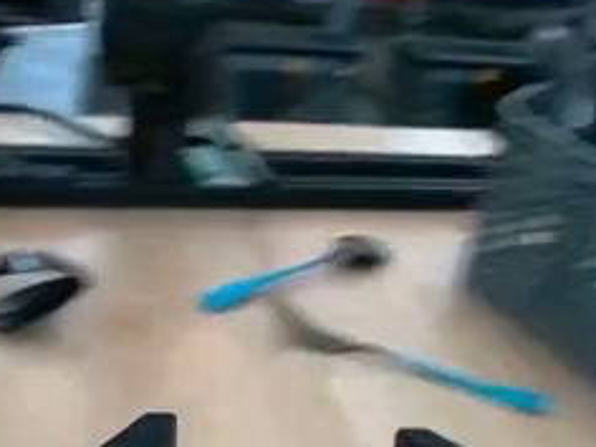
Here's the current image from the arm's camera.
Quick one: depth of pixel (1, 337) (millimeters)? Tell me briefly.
Its depth is about 450 millimeters.

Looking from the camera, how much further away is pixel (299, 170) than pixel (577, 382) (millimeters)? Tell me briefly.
About 181 millimeters.

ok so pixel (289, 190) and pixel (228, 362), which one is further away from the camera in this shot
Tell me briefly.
Pixel (289, 190) is further away.

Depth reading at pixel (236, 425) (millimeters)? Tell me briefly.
Looks like 422 millimeters.

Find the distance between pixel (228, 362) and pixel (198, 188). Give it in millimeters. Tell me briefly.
198 millimeters or so.

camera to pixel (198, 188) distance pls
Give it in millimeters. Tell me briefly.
Approximately 630 millimeters.

